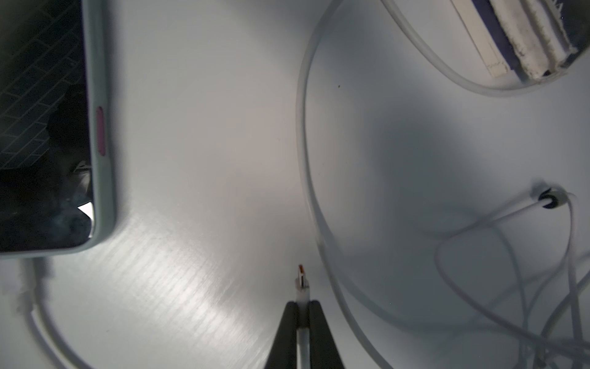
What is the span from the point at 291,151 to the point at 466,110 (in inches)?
5.45

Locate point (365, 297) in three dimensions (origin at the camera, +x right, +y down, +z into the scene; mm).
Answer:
(47, 68, 141)

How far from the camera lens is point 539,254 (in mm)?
179

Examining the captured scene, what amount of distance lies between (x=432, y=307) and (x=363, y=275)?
0.065 metres

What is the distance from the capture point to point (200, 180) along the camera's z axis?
114mm

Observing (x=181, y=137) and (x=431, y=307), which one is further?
(x=431, y=307)

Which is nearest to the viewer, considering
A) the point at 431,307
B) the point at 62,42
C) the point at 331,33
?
the point at 62,42

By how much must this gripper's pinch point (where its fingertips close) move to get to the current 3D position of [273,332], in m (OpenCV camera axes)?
(-0.015, 0.031, 0.032)

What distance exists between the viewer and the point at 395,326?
147 millimetres

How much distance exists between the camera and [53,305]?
10.1cm

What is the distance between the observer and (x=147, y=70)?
10.6 centimetres

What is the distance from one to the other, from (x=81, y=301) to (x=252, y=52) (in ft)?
0.494

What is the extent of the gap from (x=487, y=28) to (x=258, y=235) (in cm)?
21.6

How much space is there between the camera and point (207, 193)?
11.5 centimetres

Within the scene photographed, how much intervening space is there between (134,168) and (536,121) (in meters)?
0.295

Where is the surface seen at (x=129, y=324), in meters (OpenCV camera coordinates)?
(-0.088, 0.066, 0.109)

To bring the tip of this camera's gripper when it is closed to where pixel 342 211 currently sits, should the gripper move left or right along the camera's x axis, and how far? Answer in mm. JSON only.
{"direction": "right", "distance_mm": 29}

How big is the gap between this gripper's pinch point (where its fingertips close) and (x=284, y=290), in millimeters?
34

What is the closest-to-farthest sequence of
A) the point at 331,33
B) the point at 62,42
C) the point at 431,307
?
the point at 62,42
the point at 331,33
the point at 431,307

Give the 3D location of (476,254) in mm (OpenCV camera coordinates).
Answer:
(141, 47, 163)

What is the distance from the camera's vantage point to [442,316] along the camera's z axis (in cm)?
15.7

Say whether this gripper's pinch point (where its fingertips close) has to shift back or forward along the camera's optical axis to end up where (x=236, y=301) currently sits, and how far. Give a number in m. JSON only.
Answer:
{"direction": "forward", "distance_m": 0.026}

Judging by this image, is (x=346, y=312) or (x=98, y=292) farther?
(x=346, y=312)

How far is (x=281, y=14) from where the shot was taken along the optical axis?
12.2 cm

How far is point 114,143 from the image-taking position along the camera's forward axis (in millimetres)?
104

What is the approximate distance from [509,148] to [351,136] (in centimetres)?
14.0

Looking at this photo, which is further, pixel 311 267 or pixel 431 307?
pixel 431 307
